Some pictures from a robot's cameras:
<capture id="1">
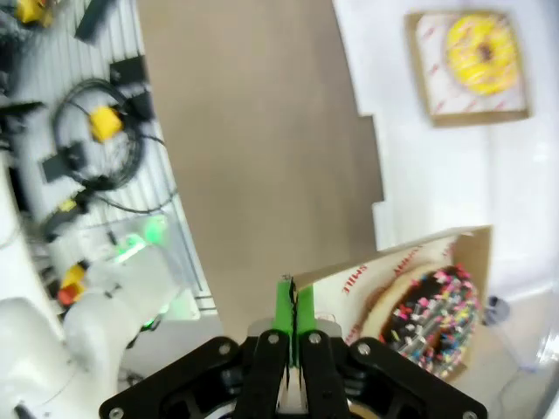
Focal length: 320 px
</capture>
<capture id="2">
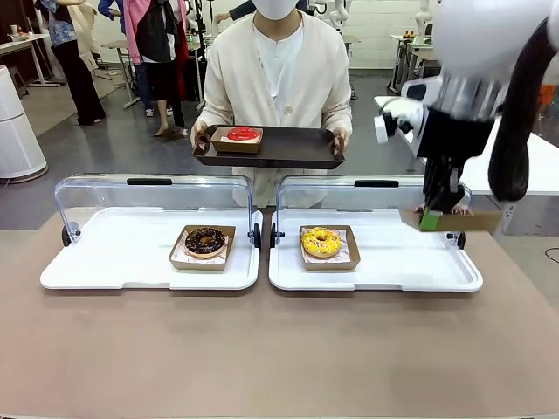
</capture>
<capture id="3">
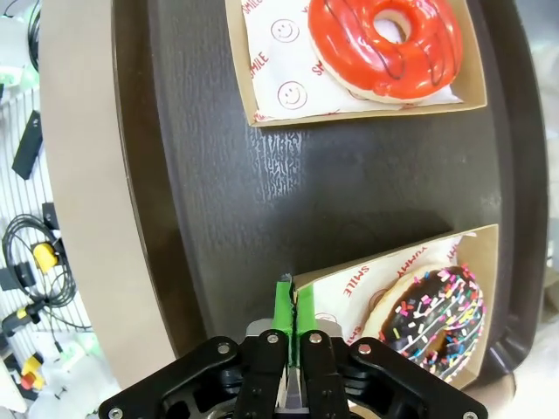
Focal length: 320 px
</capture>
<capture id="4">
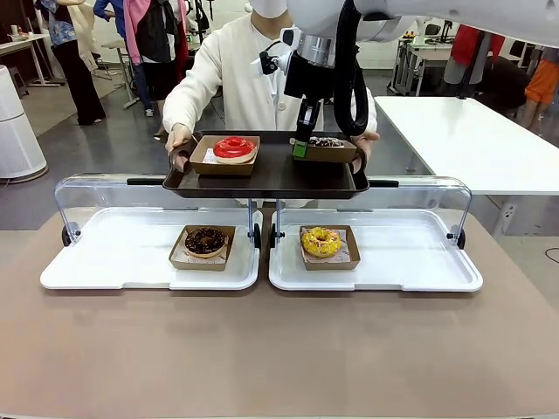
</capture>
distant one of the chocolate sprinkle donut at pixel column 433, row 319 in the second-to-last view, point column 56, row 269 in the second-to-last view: Point column 56, row 269 in the second-to-last view
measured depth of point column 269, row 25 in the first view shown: 32 cm
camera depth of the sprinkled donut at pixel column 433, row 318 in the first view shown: 16 cm
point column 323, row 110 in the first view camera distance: 34 cm
